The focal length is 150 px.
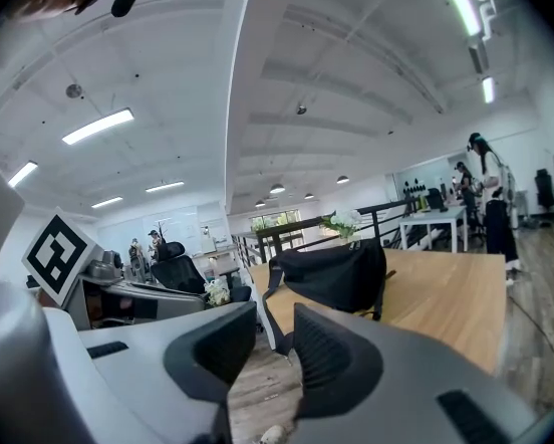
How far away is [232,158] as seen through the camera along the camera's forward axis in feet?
7.10

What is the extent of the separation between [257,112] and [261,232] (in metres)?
3.13

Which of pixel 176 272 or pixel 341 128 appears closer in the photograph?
pixel 176 272

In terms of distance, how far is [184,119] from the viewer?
2535 mm

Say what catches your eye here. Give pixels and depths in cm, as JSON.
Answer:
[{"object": "bag", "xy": [337, 273], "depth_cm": 39.5}]

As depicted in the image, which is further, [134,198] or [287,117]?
[134,198]

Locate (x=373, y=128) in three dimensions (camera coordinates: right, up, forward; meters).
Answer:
(3.064, 2.998, 3.930)

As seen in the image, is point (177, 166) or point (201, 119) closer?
point (201, 119)

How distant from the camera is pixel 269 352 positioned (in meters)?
1.01

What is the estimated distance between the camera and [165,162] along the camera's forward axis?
12.235 ft

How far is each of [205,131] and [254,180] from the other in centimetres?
278.8

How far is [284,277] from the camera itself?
0.64 meters

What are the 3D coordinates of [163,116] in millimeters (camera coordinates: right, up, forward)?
(-2243, 2143, 2232)

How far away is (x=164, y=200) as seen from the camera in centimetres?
452.8

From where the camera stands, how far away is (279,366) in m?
0.84

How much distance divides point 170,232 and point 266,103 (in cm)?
465.6

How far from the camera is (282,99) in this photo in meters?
2.75

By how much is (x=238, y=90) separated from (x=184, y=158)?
3866mm
